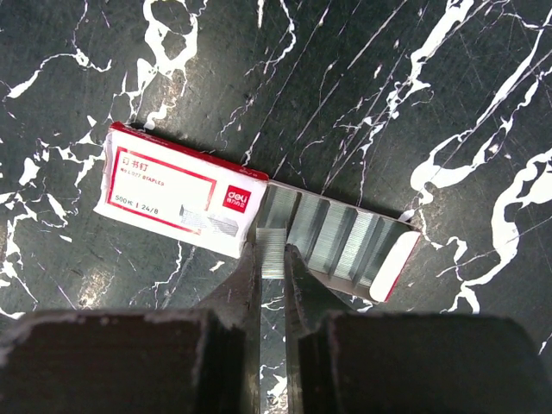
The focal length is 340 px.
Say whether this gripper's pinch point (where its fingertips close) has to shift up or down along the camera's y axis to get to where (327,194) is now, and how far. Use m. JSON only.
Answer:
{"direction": "up", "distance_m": 0.027}

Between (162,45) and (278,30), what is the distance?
0.157 ft

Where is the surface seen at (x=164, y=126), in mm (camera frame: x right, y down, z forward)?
(-51, -37, 148)

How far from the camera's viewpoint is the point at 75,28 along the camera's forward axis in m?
0.14

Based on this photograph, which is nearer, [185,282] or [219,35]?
[219,35]

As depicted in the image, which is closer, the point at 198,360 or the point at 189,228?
the point at 198,360

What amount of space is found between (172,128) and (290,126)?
52 mm

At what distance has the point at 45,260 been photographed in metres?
0.17

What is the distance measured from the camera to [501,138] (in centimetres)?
14.1

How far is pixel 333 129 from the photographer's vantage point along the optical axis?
0.474 feet

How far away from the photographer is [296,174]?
152 mm

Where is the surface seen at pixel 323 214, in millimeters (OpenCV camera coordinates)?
(20, 2, 154)

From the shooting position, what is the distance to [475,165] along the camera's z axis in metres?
0.14

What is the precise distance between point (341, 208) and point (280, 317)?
6.7 centimetres

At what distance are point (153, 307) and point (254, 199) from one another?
87 mm

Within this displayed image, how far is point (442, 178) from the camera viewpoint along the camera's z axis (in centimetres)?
14.8

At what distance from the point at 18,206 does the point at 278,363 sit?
156mm

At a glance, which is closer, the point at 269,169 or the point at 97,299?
the point at 269,169

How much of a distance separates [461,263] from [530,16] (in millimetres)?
104

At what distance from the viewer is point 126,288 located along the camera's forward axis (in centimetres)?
17.6

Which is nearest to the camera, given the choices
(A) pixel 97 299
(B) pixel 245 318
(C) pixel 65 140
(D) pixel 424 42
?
(B) pixel 245 318

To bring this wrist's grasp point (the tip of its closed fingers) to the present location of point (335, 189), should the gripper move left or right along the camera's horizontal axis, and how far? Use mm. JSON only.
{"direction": "right", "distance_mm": 27}

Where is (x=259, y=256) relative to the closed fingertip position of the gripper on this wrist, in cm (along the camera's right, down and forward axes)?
(-0.6, -0.1, -1.7)

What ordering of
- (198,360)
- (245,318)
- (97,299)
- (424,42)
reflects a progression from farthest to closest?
(97,299)
(424,42)
(245,318)
(198,360)

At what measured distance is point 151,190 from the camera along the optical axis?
0.14 metres

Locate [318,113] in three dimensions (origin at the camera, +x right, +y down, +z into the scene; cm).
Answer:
(1.7, -4.1, 14.3)

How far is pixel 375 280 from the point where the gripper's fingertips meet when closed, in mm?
47
